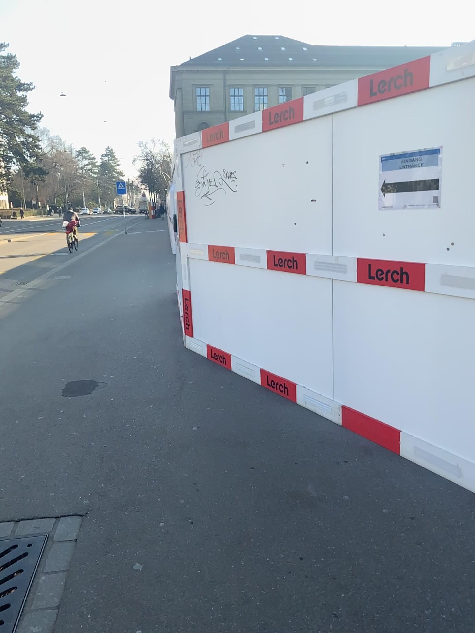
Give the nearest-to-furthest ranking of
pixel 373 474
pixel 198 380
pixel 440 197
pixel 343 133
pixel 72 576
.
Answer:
1. pixel 72 576
2. pixel 440 197
3. pixel 373 474
4. pixel 343 133
5. pixel 198 380

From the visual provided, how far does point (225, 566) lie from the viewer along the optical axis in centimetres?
218

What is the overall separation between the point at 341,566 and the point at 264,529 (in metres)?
0.41

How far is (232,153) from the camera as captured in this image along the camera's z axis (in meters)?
4.32

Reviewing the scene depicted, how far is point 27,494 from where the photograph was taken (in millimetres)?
2824

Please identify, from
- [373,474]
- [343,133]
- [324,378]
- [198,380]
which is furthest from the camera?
[198,380]

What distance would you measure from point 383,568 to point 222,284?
307 centimetres

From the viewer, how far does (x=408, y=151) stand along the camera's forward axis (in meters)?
2.72

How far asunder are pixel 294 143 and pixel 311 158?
0.73ft

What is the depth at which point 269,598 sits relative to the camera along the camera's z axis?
1.99m

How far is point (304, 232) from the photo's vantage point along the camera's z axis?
359cm

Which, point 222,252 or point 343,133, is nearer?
point 343,133

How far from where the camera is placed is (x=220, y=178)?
459cm

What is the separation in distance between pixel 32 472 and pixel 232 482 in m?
1.19

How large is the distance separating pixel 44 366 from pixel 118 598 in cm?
325

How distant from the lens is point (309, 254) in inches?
141

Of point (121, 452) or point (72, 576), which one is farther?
point (121, 452)

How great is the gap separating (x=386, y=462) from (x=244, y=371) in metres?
1.86

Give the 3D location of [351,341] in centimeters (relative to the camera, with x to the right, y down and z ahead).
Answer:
(73, 20, 335)

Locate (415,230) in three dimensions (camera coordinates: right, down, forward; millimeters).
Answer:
(942, -418, 2758)

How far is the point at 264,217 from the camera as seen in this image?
4.01 m

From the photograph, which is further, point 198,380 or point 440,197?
point 198,380

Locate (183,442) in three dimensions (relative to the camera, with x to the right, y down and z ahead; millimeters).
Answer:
(-338, 843, 3322)
